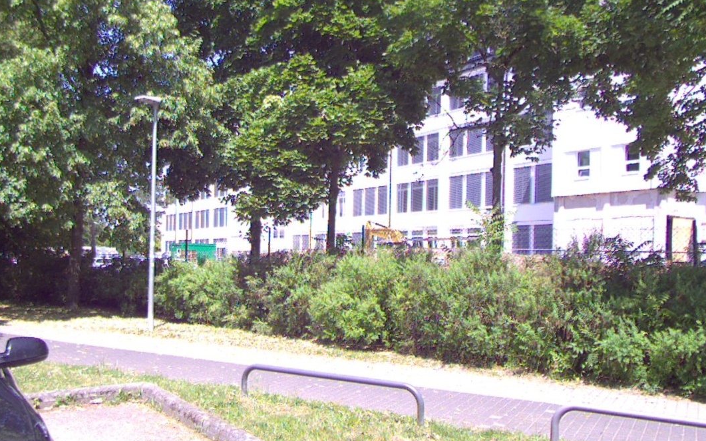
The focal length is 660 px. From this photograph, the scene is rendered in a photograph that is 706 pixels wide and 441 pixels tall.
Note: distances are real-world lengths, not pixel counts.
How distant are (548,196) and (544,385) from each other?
141 feet

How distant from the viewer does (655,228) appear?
39.9m

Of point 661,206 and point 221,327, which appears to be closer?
point 221,327

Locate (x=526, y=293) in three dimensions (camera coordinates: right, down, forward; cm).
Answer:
(240, 100, 962)

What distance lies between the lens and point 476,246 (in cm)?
1055

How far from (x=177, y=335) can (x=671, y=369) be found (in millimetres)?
7761

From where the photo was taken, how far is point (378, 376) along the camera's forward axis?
27.5 feet

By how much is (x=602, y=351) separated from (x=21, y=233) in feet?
63.8

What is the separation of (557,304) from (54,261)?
15211 mm

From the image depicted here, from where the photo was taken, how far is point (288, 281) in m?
12.4

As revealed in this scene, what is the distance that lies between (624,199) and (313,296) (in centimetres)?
3430

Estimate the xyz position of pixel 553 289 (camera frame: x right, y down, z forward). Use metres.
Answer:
(2.76, 0.95, 9.59)

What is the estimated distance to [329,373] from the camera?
8384 mm

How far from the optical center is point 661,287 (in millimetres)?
9119

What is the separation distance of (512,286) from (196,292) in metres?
6.87

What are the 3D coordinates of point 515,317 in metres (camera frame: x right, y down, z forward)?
(2.31, 1.36, 9.85)

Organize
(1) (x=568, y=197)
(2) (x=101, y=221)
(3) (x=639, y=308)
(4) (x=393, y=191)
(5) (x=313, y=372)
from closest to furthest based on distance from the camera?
(5) (x=313, y=372), (3) (x=639, y=308), (2) (x=101, y=221), (1) (x=568, y=197), (4) (x=393, y=191)

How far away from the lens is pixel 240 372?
8.25 meters

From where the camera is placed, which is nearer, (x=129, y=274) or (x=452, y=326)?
(x=452, y=326)

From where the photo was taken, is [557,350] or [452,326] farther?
[452,326]

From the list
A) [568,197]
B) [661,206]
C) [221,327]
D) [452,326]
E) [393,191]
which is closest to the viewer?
[452,326]

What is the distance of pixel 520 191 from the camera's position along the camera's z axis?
5164 centimetres

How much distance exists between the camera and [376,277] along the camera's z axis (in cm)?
1116
